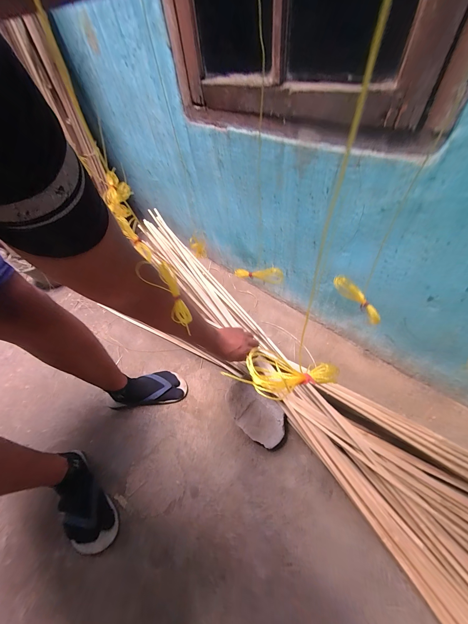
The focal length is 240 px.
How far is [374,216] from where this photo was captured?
0.547 m

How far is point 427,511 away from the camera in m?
0.502

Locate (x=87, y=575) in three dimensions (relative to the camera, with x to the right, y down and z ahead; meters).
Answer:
(-0.360, 0.647, 0.580)

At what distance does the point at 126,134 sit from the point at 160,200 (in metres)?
0.271

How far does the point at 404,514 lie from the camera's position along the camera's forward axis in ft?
1.661

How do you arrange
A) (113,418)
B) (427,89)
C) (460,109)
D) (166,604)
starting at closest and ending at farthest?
(460,109) → (427,89) → (166,604) → (113,418)

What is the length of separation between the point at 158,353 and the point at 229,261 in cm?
52.6

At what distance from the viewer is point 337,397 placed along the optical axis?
0.641m

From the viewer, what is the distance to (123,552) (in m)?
0.600

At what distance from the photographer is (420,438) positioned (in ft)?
1.916

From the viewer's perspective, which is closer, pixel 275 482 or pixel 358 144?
pixel 358 144

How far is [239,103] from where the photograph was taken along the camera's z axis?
0.578 meters

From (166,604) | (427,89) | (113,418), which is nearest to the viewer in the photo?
(427,89)

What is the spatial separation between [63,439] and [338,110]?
1.188 m

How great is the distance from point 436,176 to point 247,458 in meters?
0.798

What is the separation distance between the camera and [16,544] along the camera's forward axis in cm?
63.0

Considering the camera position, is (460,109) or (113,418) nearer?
(460,109)

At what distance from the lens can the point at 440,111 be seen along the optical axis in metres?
0.393

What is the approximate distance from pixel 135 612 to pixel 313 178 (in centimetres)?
110.5

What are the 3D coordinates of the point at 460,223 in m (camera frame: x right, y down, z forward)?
(0.425, -0.166, 0.444)

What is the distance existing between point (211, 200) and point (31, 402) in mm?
1009

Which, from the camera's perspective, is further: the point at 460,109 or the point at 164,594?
the point at 164,594

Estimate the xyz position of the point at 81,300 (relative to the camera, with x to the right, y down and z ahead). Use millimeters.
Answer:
(-745, -58, 1157)
